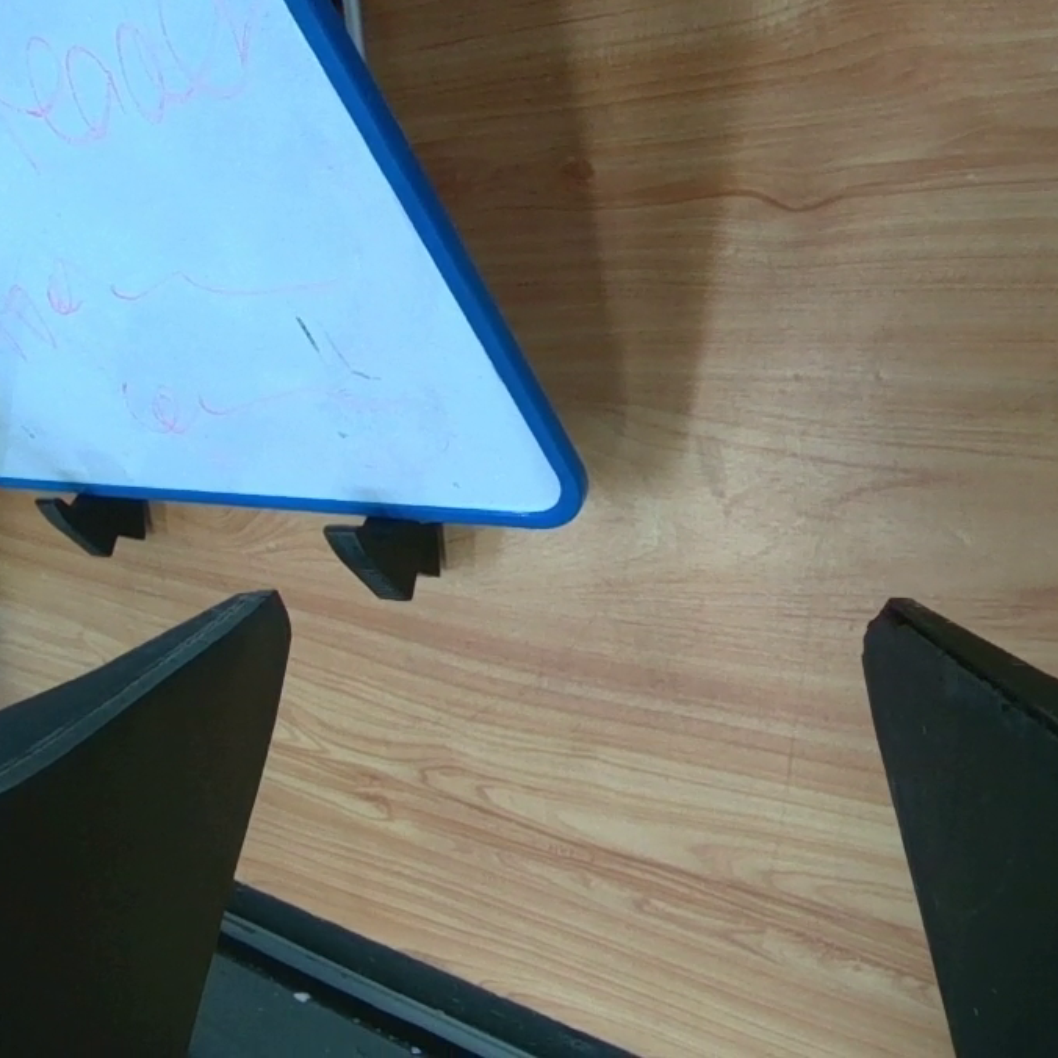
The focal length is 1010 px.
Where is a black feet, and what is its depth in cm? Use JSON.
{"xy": [96, 520], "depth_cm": 37.2}
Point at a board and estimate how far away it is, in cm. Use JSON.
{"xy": [33, 147], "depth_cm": 22.5}
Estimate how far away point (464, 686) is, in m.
0.32
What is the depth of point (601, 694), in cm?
28.9
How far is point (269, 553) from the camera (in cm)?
35.6
